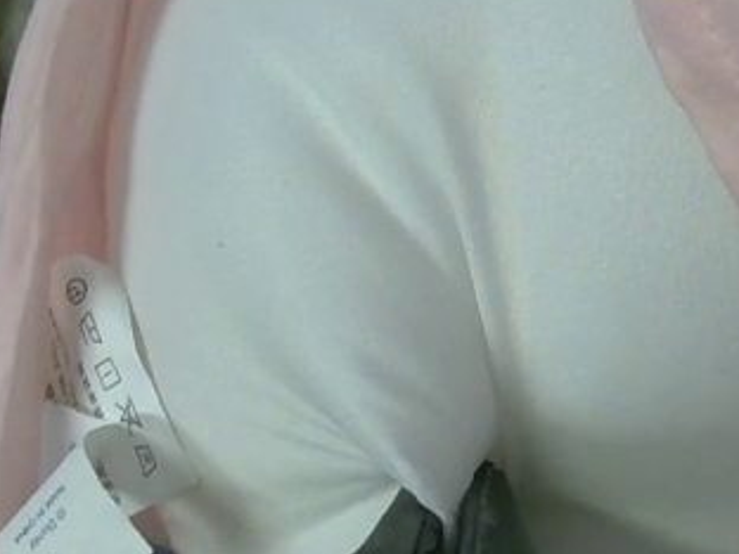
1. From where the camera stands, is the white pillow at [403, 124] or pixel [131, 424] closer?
The white pillow at [403, 124], I think.
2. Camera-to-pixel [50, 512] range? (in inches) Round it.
About 6 in from the camera.
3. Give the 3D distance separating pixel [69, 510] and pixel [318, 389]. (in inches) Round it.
They're about 2 in apart.
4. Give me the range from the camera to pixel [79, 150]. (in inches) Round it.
Maybe 7 in.
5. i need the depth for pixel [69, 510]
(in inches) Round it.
Somewhere near 6 in.
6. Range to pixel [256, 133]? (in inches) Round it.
Approximately 6 in.
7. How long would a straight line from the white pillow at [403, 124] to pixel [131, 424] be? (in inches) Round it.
Roughly 3 in in a straight line.
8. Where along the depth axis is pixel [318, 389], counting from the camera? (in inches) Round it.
Its depth is about 6 in.
